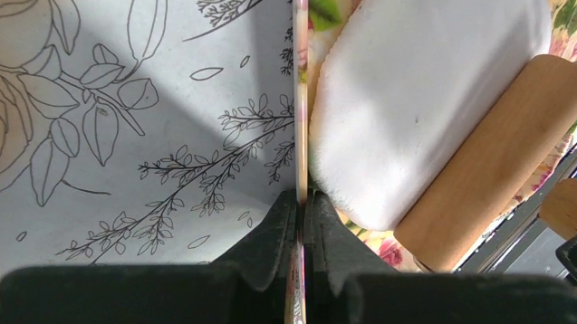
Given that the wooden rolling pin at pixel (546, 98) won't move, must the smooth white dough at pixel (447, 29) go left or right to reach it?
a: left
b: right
b
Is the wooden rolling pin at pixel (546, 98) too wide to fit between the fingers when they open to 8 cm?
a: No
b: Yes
a
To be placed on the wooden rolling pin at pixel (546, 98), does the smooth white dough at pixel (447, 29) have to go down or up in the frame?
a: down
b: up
a
